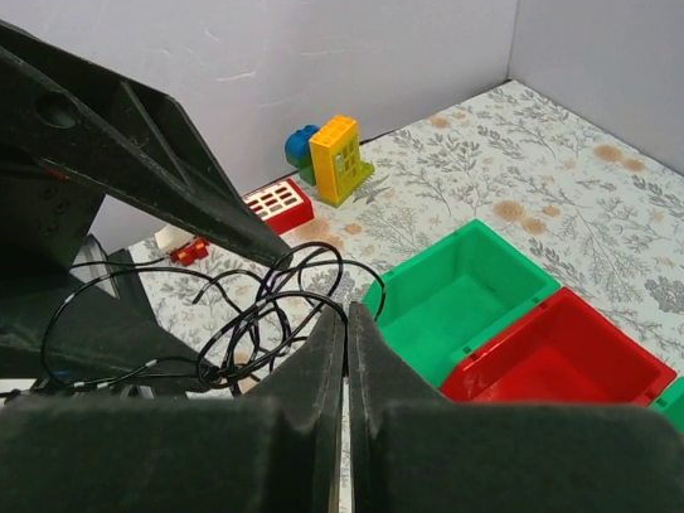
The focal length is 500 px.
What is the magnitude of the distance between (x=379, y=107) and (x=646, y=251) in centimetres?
45.8

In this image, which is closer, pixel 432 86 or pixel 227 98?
pixel 227 98

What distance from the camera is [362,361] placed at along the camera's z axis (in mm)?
96

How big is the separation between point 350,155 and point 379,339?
57.4 cm

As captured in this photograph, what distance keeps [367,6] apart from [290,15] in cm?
11.6

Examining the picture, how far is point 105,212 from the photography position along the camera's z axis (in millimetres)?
686

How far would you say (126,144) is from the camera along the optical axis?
134 millimetres

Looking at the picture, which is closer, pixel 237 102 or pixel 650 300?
pixel 650 300

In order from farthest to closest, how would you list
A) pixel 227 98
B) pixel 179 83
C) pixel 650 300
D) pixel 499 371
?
pixel 227 98
pixel 179 83
pixel 650 300
pixel 499 371

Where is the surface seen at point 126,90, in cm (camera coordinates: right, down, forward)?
(-7.0, -5.4, 16.1)

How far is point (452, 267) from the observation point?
565mm

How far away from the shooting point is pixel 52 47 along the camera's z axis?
13.7cm

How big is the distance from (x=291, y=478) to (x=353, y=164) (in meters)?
0.65

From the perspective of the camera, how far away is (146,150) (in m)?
0.16

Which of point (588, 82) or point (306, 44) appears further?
point (588, 82)

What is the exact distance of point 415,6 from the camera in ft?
2.38

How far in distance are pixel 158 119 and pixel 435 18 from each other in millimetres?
688

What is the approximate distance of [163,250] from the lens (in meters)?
0.64

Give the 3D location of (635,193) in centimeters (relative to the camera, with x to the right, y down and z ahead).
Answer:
(40.0, -8.6, 66.0)

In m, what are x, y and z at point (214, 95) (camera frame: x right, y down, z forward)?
(-0.173, -0.220, 0.675)

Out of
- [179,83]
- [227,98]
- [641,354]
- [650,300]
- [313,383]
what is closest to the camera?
[313,383]

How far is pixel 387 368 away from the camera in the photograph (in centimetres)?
9.3

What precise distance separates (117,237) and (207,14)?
0.33 m
